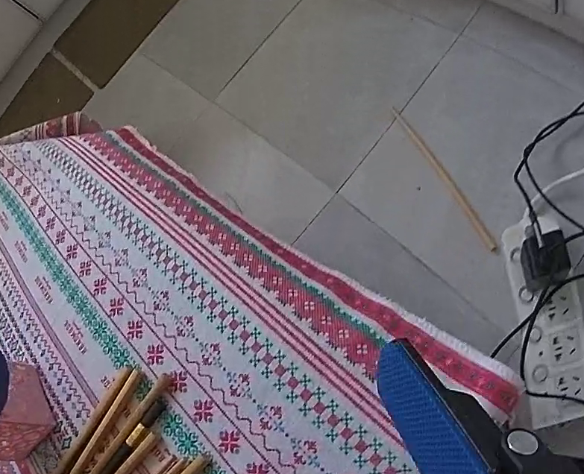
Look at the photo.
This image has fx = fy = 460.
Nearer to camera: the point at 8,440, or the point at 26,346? The point at 8,440.
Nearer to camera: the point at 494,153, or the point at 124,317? The point at 124,317.
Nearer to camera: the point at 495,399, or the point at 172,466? The point at 495,399.
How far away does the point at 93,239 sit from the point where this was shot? 0.380 m.
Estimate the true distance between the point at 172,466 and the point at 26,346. 0.205 m.
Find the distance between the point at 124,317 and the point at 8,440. 0.149 m.
